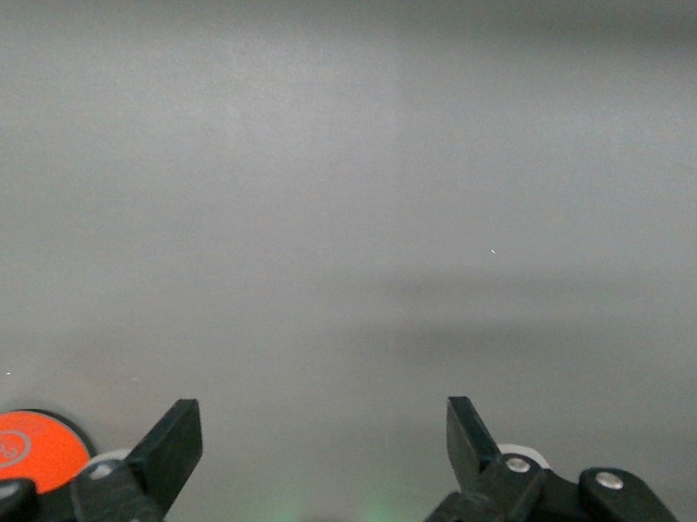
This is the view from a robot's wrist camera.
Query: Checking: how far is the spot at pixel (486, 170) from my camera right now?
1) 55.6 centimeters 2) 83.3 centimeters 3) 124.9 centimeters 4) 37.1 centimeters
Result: 1
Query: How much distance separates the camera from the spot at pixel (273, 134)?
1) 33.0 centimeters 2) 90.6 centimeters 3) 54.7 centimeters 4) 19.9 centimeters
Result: 3
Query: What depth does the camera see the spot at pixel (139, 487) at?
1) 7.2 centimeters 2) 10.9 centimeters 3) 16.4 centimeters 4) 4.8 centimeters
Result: 2
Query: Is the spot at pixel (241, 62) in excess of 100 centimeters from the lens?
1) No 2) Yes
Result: 1
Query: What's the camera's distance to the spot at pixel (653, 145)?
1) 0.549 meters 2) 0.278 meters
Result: 1
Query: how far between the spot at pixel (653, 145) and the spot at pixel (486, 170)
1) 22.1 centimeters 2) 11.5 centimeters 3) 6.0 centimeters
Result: 1
